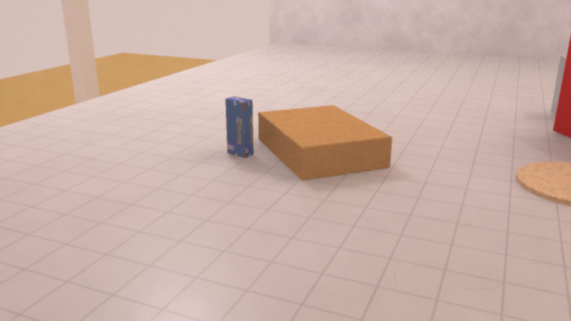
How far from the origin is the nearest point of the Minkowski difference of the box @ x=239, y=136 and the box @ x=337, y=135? about 2 centimeters
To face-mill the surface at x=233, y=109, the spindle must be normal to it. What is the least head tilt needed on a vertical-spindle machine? about 90 deg
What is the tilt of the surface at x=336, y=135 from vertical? about 90 deg
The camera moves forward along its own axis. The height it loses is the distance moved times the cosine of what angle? about 70 deg
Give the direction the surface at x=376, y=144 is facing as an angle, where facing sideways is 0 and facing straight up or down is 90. about 1 deg
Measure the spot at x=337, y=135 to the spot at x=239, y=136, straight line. about 9 centimeters
